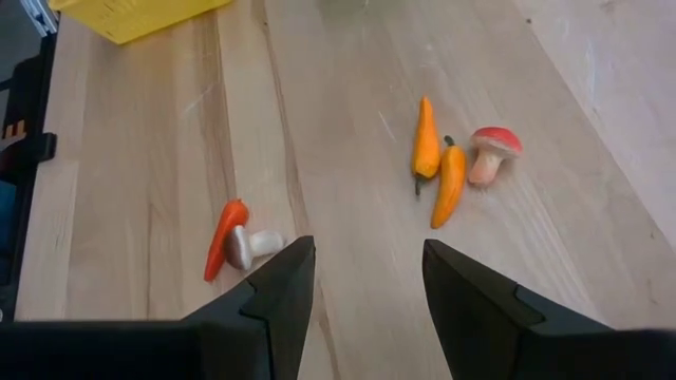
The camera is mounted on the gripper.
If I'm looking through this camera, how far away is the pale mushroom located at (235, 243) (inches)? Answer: Around 8.7 inches.
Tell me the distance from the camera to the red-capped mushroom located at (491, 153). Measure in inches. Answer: It's 7.8 inches away.
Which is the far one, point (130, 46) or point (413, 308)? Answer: Point (130, 46), it's more distant.
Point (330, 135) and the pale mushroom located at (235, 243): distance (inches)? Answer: I'd say 3.9 inches.
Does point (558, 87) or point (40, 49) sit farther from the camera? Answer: Point (40, 49), I'd say.
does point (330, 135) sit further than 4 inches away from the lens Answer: Yes
